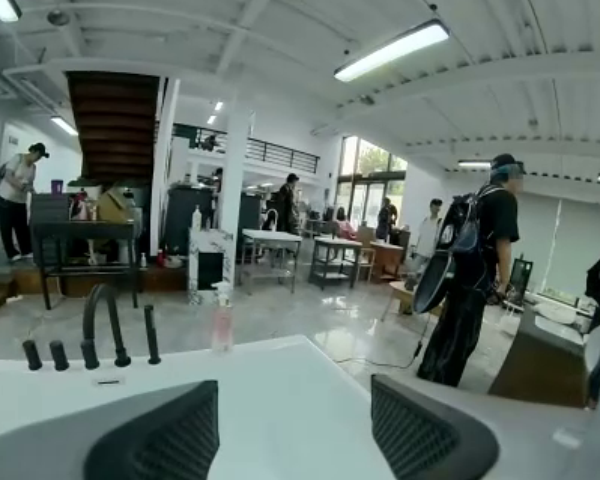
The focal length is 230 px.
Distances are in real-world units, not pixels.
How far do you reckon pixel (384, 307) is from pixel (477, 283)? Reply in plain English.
Just about 1.97 metres.
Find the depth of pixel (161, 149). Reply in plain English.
Depth: 2.52 metres.
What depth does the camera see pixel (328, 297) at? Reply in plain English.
About 3.16 metres from the camera.
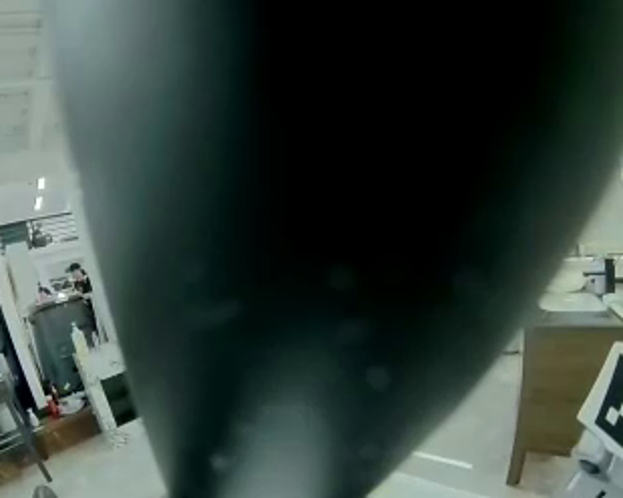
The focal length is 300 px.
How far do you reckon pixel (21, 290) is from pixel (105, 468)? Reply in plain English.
Just about 2.61 metres.
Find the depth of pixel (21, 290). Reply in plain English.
Depth: 2.55 metres.
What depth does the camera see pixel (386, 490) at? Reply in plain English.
About 0.58 metres from the camera.
